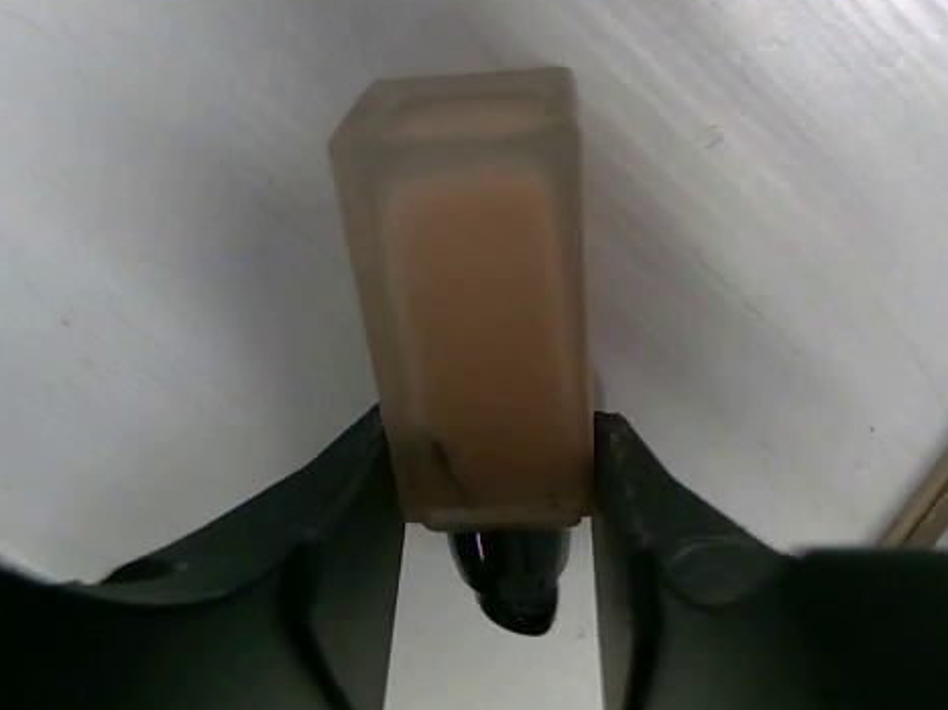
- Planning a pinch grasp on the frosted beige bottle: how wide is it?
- Maybe 2.9 cm.
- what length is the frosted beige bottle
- close to 6.6 cm
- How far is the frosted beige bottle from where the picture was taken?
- I'd say 9.7 cm.
